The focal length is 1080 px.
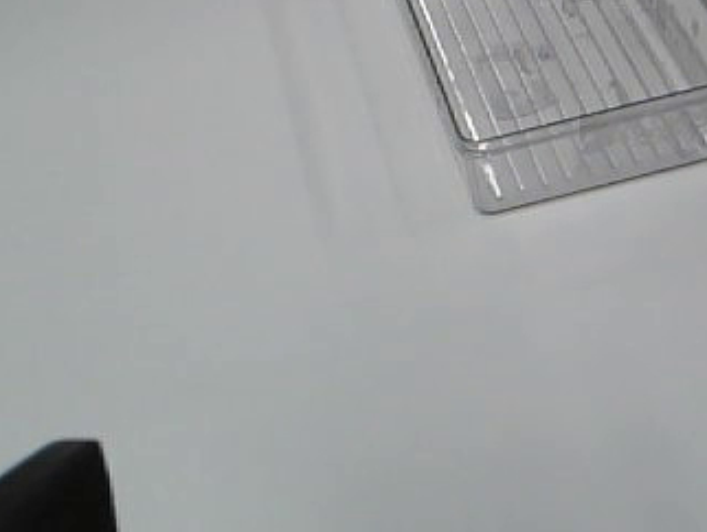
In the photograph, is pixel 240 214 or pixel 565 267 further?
pixel 240 214

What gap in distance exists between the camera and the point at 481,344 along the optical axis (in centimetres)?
42.8

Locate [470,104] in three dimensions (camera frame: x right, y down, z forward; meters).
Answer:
(0.056, -0.078, 0.515)

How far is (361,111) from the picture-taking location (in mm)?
522

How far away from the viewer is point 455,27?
552mm

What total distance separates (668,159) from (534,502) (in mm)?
172

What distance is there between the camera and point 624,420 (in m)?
0.40

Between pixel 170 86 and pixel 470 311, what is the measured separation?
207 millimetres

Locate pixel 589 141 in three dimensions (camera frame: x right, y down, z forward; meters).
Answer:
(0.099, -0.052, 0.444)

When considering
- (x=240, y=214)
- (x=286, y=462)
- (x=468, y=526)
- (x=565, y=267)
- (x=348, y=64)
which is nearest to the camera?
(x=468, y=526)

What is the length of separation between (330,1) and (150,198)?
0.508 ft

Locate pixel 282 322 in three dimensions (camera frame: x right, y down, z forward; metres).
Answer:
(-0.029, 0.023, 0.449)

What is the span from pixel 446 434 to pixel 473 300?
0.06 meters

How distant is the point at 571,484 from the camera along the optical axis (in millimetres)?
384

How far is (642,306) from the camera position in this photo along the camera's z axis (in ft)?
1.40

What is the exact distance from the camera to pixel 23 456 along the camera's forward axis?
42.7 cm

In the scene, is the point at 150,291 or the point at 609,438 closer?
the point at 609,438

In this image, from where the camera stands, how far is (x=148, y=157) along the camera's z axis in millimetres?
519

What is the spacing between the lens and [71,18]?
0.59m

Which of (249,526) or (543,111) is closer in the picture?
(249,526)

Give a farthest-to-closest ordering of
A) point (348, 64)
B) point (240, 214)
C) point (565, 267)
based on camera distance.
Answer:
point (348, 64) > point (240, 214) > point (565, 267)

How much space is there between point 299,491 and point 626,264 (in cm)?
16.1

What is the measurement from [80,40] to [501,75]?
222mm
